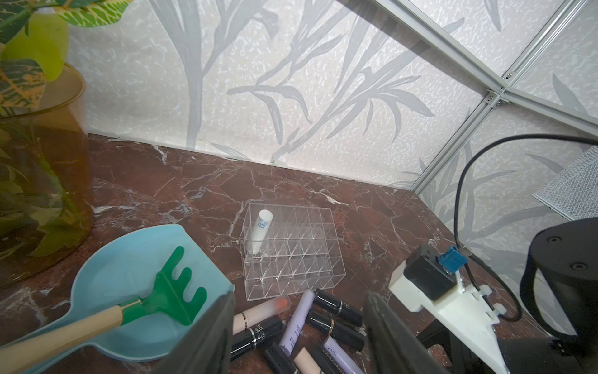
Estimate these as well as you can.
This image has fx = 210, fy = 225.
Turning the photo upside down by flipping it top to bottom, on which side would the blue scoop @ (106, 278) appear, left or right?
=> Left
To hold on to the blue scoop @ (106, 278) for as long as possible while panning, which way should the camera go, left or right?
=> Left
